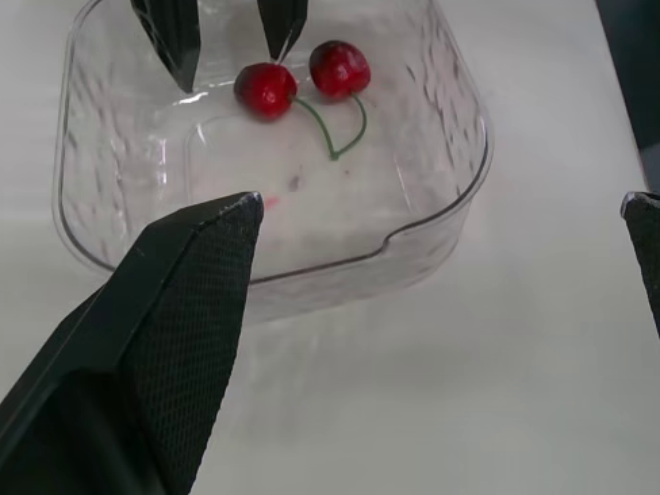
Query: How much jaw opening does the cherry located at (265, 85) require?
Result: 2.9 centimeters.
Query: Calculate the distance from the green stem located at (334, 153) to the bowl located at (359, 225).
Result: 4.2 centimeters.
